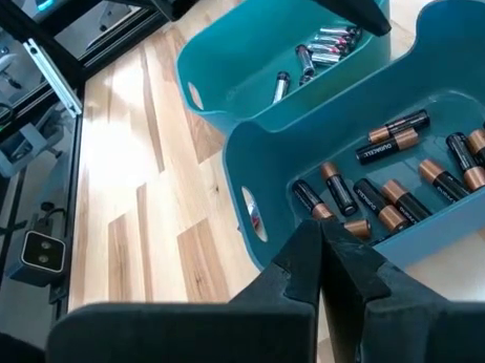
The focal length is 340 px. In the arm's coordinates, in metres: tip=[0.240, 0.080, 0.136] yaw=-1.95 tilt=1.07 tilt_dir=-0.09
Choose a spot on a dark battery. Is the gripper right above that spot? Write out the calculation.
Dark battery: pixel (450, 188)
Spot straight below the gripper: (404, 329)
Gap right in the picture ~ 0.050 m
Gap up in the picture ~ 0.081 m
Picture right, in the arm's axes = (cos(yaw), sin(yaw)) = (cos(-1.95), sin(-1.95)) = (-0.370, -0.929)
Picture up, in the arm's axes = (-sin(yaw), cos(yaw)) = (0.929, -0.370)
Move = gap right * picture right + gap up * picture up = 0.050 * (-0.370, -0.929) + 0.081 * (0.929, -0.370) = (0.057, -0.076) m
Target = tip + move = (0.240, 0.080) + (0.057, -0.076) = (0.297, 0.004) m
Distance to move = sqrt(0.057**2 + (-0.076)**2) = 0.095 m
Lined up (within 0.02 m)? 0.095 >= 0.02, so no
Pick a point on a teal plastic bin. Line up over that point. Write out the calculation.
Teal plastic bin: pixel (455, 78)
Spot straight below the gripper: (404, 329)
Gap right in the picture ~ 0.080 m
Gap up in the picture ~ 0.175 m
Picture right, in the arm's axes = (cos(yaw), sin(yaw)) = (cos(-1.95), sin(-1.95)) = (-0.370, -0.929)
Picture up, in the arm's axes = (-sin(yaw), cos(yaw)) = (0.929, -0.370)
Move = gap right * picture right + gap up * picture up = 0.080 * (-0.370, -0.929) + 0.175 * (0.929, -0.370) = (0.133, -0.139) m
Target = tip + move = (0.240, 0.080) + (0.133, -0.139) = (0.373, -0.059) m
Distance to move = sqrt(0.133**2 + (-0.139)**2) = 0.192 m
Lined up to begin with (within 0.02 m)? 0.192 >= 0.02, so no
